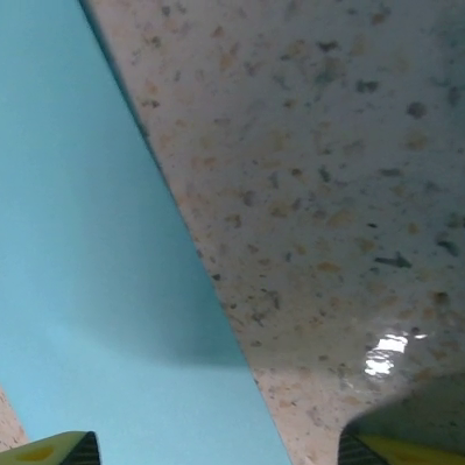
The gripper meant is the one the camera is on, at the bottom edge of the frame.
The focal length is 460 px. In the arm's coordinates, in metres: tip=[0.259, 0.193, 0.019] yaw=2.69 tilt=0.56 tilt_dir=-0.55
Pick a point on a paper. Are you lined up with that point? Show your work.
Paper: pixel (4, 125)
Spot straight below the gripper: (249, 419)
Gap right in the picture ~ -0.066 m
Gap up in the picture ~ 0.061 m
Picture right, in the arm's axes = (cos(yaw), sin(yaw)) = (cos(2.69), sin(2.69)) = (-0.900, 0.436)
Picture up, in the arm's axes = (-sin(yaw), cos(yaw)) = (-0.436, -0.900)
Move = gap right * picture right + gap up * picture up = -0.066 * (-0.900, 0.436) + 0.061 * (-0.436, -0.900) = (0.033, -0.084) m
Target = tip + move = (0.259, 0.193) + (0.033, -0.084) = (0.292, 0.109) m
Distance to move = sqrt(0.033**2 + (-0.084)**2) = 0.090 m
Lined up (within 0.02 m)? 0.090 >= 0.02, so no
